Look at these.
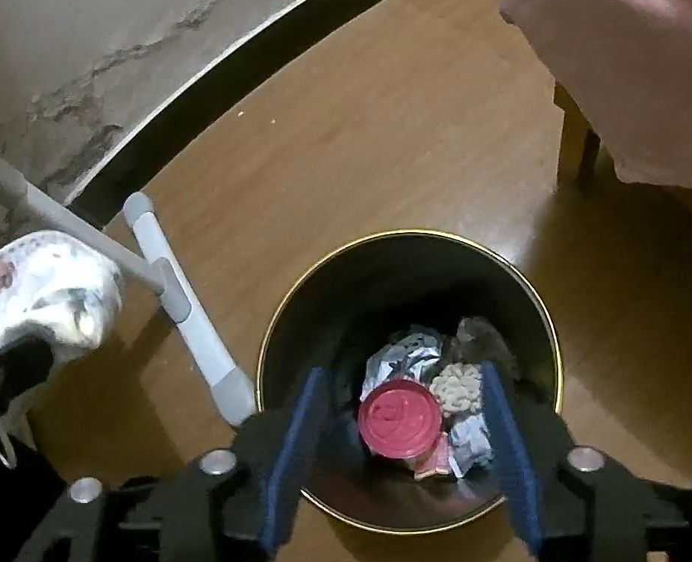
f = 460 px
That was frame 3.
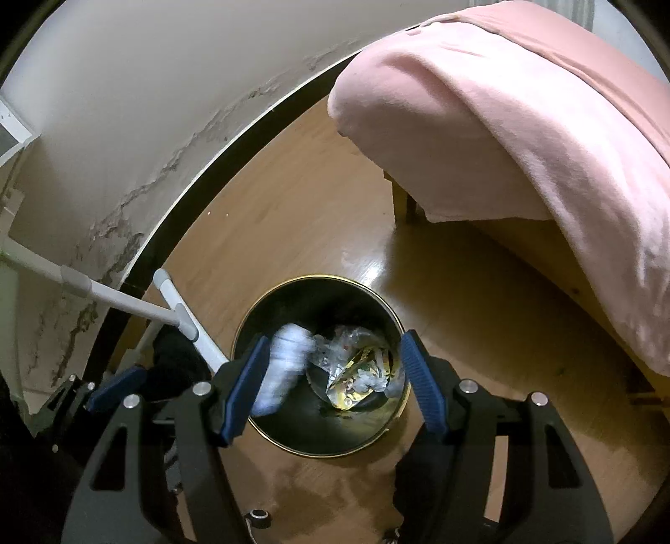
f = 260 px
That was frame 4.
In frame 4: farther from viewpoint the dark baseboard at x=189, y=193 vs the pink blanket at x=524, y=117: the dark baseboard
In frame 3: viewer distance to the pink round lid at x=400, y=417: 48.7 centimeters
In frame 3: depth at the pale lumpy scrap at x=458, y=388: 50.1 centimeters
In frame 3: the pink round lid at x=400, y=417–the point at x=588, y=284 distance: 32.5 centimeters
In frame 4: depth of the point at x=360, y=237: 65.9 centimeters
